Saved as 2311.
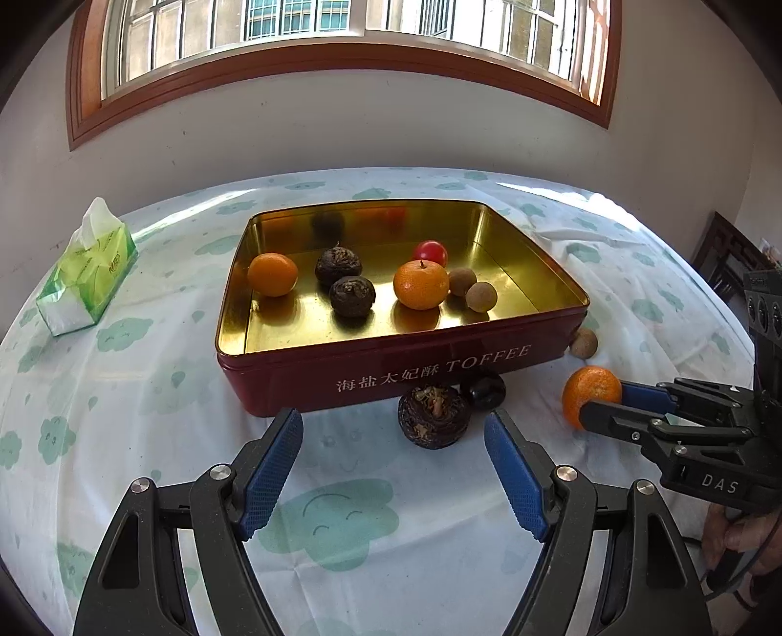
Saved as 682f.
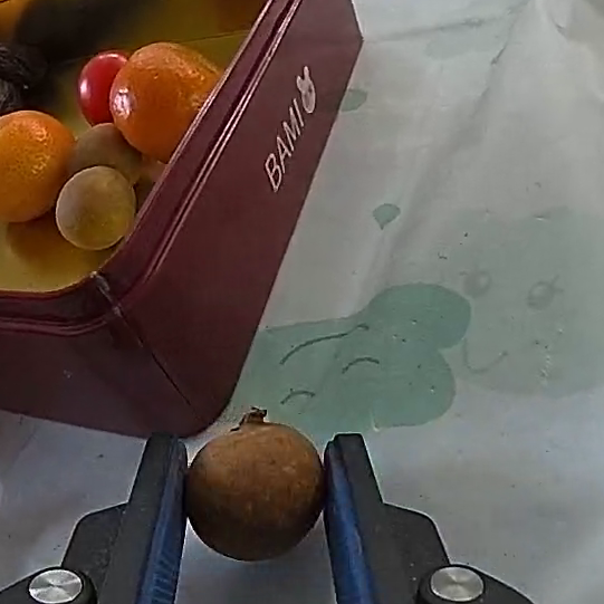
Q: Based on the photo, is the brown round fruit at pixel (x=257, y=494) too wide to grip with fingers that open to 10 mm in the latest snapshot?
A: yes
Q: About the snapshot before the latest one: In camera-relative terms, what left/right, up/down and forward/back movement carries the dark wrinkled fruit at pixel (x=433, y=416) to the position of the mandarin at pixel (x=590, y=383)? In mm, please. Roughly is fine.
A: right: 96, up: 11 and forward: 4
